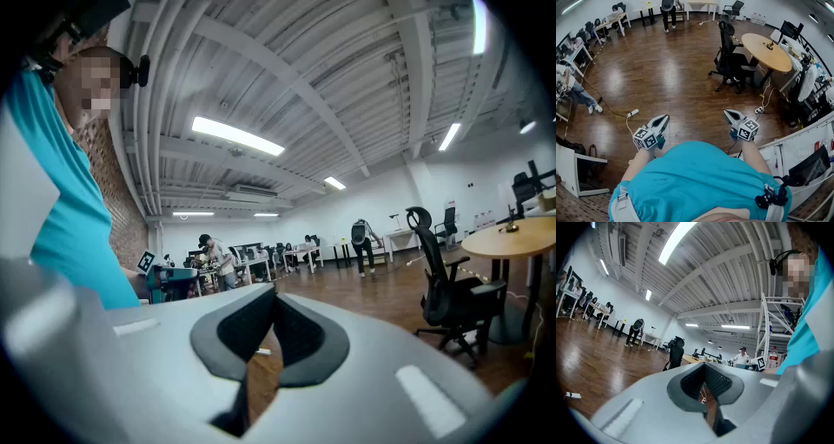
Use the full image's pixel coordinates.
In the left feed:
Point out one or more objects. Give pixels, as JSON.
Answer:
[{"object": "chair", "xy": [449, 290]}, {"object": "table", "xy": [512, 236]}]

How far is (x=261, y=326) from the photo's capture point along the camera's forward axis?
0.085 m
